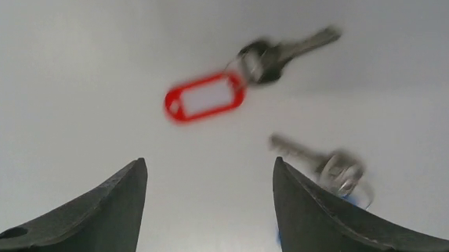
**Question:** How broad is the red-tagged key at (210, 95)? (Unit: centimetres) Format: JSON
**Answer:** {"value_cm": 2}

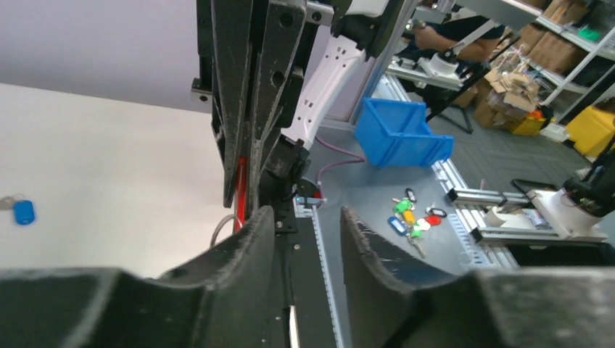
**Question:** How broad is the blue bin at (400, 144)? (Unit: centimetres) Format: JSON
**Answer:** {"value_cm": 25}

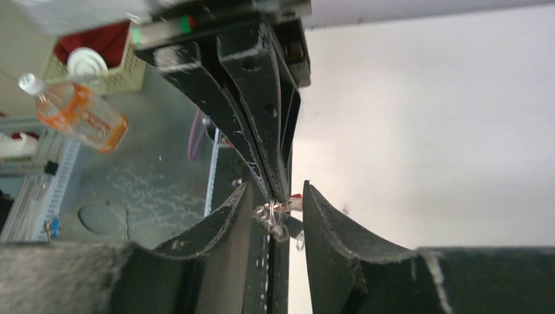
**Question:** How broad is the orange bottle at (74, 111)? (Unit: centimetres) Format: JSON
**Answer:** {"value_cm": 9}

